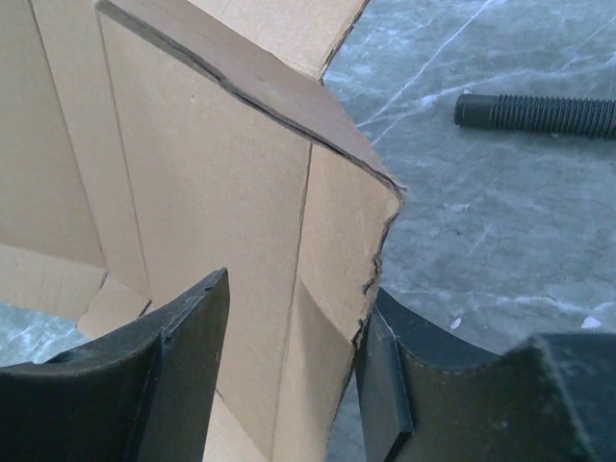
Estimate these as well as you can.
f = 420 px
Q1. How far away does the surface at (x=114, y=362) sit from the point where this was shot?
A1. 6.6 cm

Q2. which one closer to camera, the surface at (x=570, y=180) or the surface at (x=490, y=19)?
A2. the surface at (x=570, y=180)

Q3. How much depth separates the surface at (x=496, y=95) from the surface at (x=474, y=33)?
A3. 5.4 cm

Q4. How far does the camera sit from the surface at (x=400, y=227)?
A4. 31.5 cm

Q5. If I'm looking through this camera, how far away is the surface at (x=564, y=34)?
A5. 32.6 cm

